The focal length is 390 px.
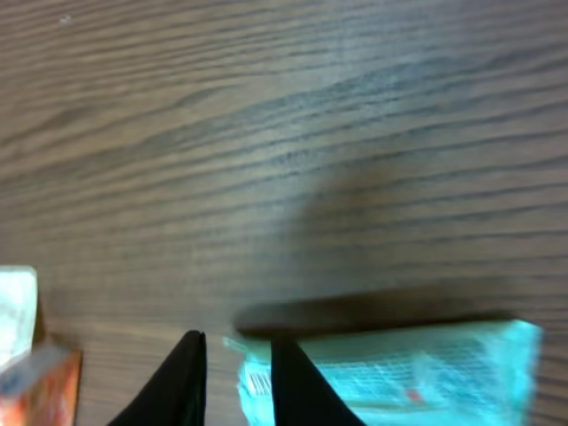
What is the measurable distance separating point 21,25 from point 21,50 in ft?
0.042

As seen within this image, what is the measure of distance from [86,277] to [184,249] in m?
0.064

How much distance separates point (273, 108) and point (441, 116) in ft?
0.233

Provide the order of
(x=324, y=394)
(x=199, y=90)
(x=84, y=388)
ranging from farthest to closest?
(x=84, y=388)
(x=199, y=90)
(x=324, y=394)

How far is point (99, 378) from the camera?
21.6 centimetres

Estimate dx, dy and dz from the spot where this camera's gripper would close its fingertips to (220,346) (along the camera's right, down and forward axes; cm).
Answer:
(-2.3, 3.6, 10.5)

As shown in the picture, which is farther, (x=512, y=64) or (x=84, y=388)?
(x=84, y=388)

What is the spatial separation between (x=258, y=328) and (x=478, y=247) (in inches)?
4.22

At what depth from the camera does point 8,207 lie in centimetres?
20.7

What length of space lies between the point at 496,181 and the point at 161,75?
6.18 inches

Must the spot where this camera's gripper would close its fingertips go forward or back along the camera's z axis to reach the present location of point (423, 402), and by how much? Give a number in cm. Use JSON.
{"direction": "forward", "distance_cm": 6.0}

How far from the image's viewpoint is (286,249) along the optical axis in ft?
0.608

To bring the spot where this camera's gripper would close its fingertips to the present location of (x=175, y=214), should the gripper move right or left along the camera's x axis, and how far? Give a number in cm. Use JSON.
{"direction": "left", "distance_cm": 4.5}

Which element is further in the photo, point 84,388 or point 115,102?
point 84,388

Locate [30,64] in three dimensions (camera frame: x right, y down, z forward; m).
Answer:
(-0.136, -0.080, 0.191)

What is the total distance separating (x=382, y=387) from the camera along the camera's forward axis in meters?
0.158

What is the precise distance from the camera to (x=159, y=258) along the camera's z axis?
19.7 cm

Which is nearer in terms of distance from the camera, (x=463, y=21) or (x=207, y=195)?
(x=463, y=21)

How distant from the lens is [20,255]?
211 millimetres

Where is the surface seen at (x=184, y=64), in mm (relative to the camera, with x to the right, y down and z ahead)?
(-48, -71, 179)

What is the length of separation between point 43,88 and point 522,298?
0.252 m

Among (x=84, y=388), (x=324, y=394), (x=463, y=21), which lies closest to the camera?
(x=324, y=394)

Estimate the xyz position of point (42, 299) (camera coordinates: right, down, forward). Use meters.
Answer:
(-0.144, 0.052, 0.214)

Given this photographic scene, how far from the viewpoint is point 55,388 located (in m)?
0.200

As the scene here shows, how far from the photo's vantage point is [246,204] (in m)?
0.185

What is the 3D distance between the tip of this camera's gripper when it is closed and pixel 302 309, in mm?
97

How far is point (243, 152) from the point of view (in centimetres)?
18.1
